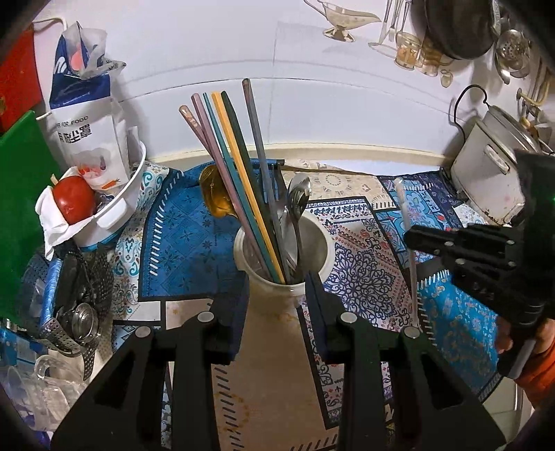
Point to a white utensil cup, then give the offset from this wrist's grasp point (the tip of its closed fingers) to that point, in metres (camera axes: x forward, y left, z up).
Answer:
(314, 258), offset (0.082, -0.037, -0.001)

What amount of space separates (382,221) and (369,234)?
4.5cm

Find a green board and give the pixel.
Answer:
[20, 215]

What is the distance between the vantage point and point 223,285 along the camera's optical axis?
0.258m

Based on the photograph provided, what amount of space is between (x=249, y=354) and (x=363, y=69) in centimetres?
45.9

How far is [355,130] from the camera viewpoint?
1.259ft

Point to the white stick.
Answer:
[404,205]

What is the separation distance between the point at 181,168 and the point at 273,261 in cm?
26.5

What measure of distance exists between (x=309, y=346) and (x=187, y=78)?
0.403m

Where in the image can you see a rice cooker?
[492,177]

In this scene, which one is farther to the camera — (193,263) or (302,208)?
(193,263)

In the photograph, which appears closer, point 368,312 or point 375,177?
point 368,312

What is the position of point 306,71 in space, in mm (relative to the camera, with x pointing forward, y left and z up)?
(274, -45, 242)

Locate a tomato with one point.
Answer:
[73,199]

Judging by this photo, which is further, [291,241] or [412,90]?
[412,90]

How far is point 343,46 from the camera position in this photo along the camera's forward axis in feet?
0.787

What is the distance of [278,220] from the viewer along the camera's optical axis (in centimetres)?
20.7

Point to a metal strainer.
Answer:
[80, 312]

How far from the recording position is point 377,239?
320 millimetres

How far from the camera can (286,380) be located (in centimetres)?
19.3

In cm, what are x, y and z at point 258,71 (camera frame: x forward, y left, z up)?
(26.5, 2.9, 23.1)

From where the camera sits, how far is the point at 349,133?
388 millimetres

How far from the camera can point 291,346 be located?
0.717ft
